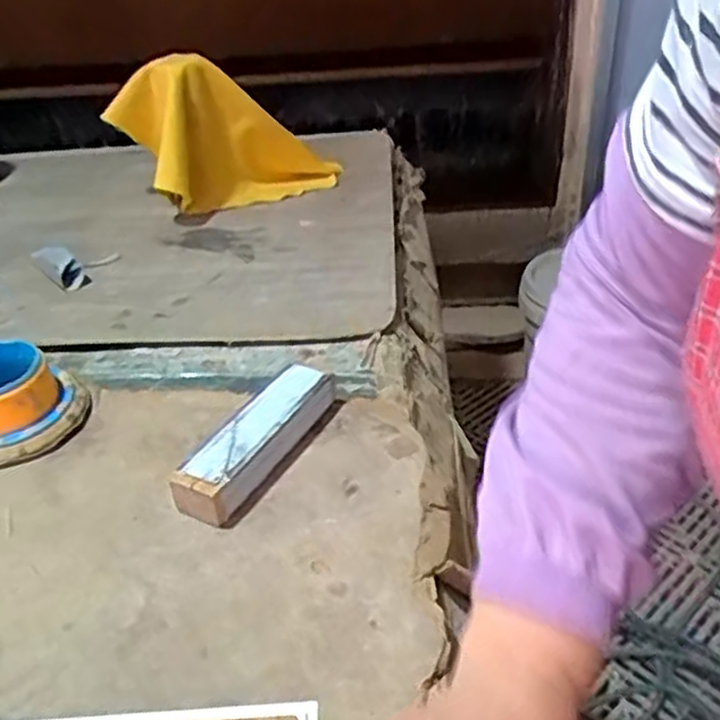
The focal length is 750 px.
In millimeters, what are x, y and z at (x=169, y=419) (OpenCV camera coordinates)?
(-151, 47, 596)

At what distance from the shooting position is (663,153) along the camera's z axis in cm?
29.0

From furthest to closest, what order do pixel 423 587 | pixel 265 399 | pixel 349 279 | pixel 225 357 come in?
pixel 349 279
pixel 225 357
pixel 265 399
pixel 423 587

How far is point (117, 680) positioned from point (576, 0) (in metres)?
1.76

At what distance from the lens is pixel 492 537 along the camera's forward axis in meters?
0.35

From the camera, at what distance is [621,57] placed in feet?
5.37

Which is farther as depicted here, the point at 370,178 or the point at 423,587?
the point at 370,178

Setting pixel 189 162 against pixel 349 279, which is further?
pixel 189 162

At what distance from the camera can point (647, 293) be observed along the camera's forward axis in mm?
326

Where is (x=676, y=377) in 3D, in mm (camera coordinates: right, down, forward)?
(140, 8, 332)

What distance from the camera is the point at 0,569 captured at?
47.1 cm

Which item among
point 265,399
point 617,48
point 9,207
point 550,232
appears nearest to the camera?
point 265,399

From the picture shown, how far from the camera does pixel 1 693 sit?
404 mm

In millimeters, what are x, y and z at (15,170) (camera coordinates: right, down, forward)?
(-513, -281, 1118)

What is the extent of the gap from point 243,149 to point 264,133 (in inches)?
1.67

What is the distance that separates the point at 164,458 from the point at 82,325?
221 millimetres

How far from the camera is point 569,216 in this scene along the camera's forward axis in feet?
6.22

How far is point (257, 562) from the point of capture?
0.48 m

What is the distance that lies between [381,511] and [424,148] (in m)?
1.89

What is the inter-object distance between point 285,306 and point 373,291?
0.300 ft

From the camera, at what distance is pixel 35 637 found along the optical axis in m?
0.43

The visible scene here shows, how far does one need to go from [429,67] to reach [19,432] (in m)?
1.80

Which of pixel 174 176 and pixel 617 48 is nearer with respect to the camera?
pixel 174 176
